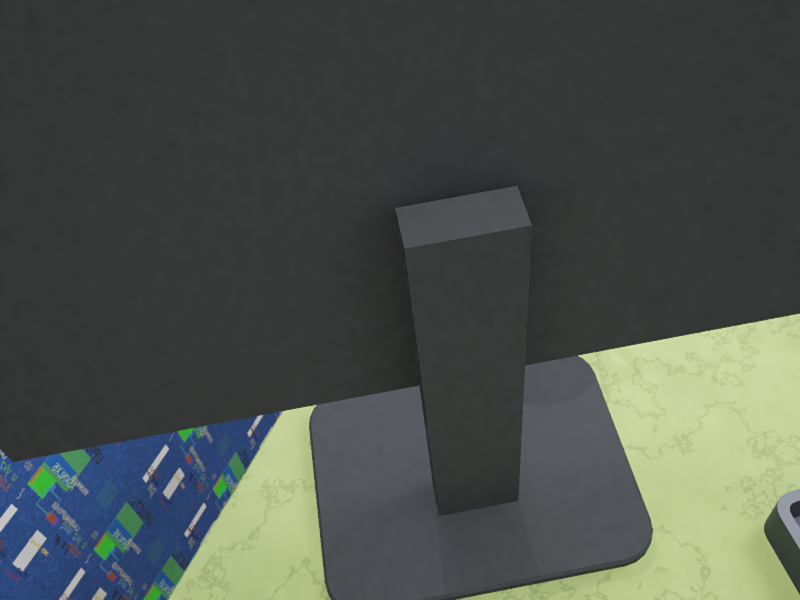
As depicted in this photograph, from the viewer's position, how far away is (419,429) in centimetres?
59.2

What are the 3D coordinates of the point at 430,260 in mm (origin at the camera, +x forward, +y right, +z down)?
(348, 13, -17)

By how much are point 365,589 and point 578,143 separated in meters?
0.325

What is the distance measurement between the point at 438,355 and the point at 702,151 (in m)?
0.156

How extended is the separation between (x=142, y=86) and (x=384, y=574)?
1.176 feet

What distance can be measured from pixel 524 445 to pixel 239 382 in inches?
9.10

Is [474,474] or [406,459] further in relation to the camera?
[406,459]

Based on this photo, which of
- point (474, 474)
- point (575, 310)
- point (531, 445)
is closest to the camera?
point (575, 310)

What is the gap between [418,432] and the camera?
0.591 meters

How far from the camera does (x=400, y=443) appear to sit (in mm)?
587

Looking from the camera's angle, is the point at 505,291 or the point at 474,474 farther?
the point at 474,474

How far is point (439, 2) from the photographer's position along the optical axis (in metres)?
0.284

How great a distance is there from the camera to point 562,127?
13.29 inches

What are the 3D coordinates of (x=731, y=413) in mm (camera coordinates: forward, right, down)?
(588, 242, 83)

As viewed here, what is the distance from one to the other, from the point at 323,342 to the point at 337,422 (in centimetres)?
19.2

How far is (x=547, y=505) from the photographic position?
1.793 feet

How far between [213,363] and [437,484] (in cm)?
17.3

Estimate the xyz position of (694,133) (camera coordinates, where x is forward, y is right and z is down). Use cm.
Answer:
(35.2, 12.9, -7.3)

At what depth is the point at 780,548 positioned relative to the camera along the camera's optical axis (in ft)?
1.685

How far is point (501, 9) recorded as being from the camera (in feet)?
0.953

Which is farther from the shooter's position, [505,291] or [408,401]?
[408,401]

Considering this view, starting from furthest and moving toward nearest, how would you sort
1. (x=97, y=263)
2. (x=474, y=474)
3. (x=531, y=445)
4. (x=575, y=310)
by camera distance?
(x=531, y=445) > (x=474, y=474) > (x=575, y=310) > (x=97, y=263)

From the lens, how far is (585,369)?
2.006ft
